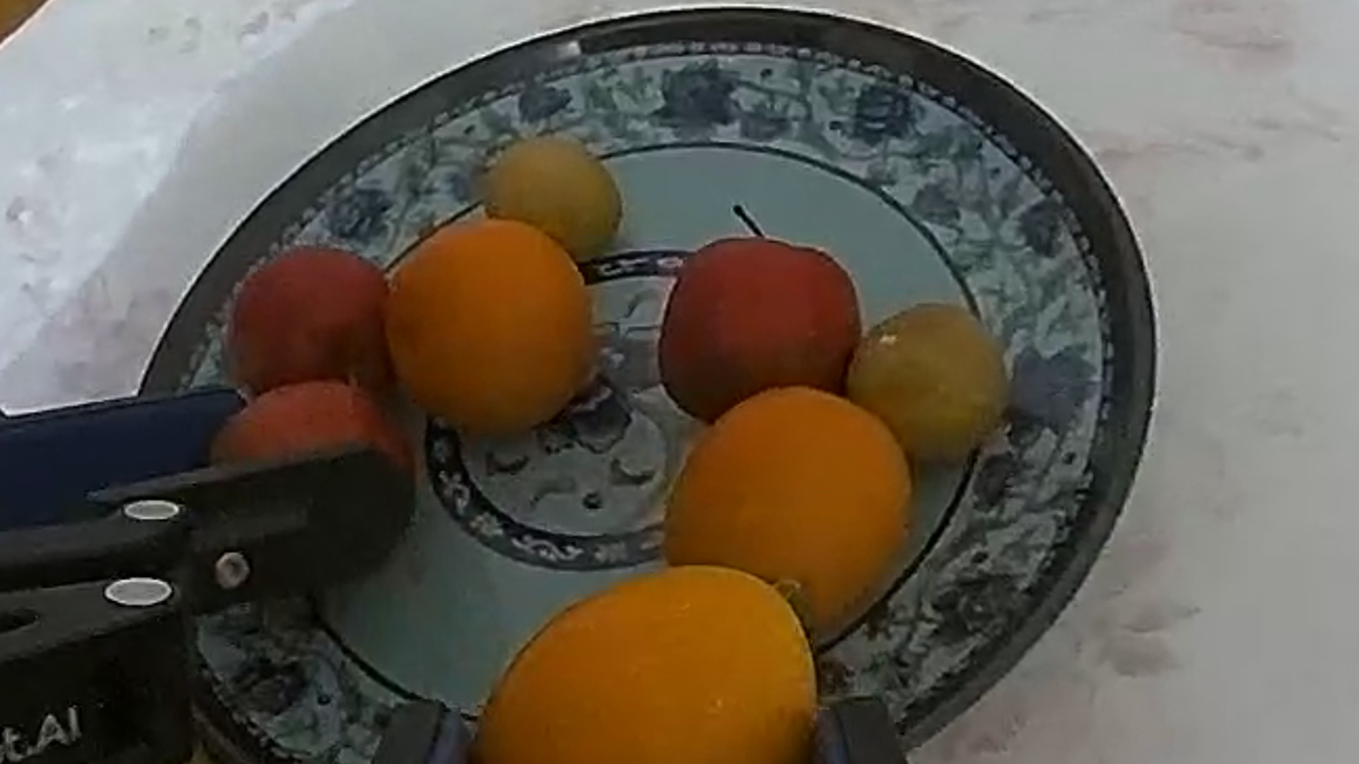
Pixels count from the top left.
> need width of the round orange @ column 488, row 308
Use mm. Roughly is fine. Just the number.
33
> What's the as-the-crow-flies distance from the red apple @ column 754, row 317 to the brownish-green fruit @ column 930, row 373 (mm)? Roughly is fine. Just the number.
27
